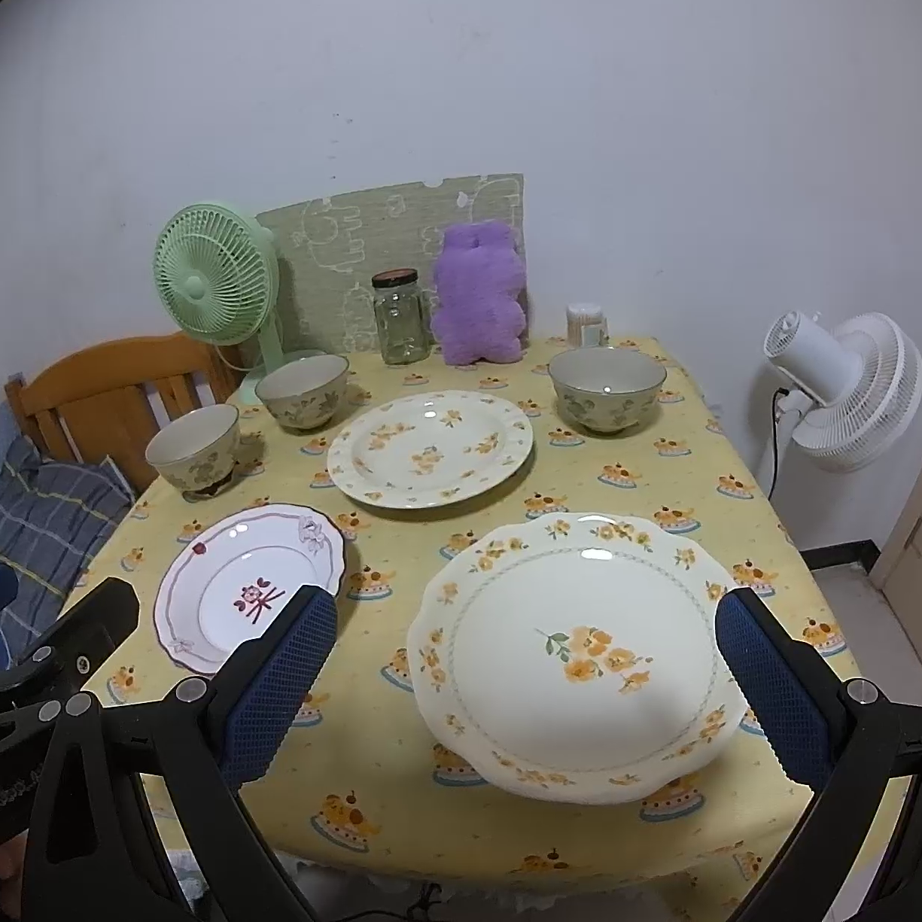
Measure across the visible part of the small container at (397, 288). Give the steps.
Real size ≈ 7.0 cm
Edges: (376, 320), (423, 313)
Apparent size = sqrt((423 - 376)^2 + (320 - 313)^2) = 48 px
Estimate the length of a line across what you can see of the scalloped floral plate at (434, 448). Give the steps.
Real size ≈ 20.1 cm
Edges: (327, 470), (531, 429)
Apparent size = sqrt((531 - 327)^2 + (470 - 429)^2) = 208 px
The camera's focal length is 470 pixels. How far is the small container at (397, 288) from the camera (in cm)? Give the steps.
Depth = focal length * real size / apparent size = 470 * 7.0 / 48 = 68.5 cm
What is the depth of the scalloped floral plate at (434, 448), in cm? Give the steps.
Depth = focal length * real size / apparent size = 470 * 20.1 / 208 = 45.4 cm
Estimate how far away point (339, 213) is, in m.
0.63
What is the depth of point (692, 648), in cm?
26.6
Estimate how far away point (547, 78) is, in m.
0.52
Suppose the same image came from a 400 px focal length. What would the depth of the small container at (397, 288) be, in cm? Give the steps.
Depth = focal length * real size / apparent size = 400 * 7.0 / 48 = 58.3 cm
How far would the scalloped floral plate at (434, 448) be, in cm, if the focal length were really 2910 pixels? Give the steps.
Depth = focal length * real size / apparent size = 2910 * 20.1 / 208 = 281.2 cm
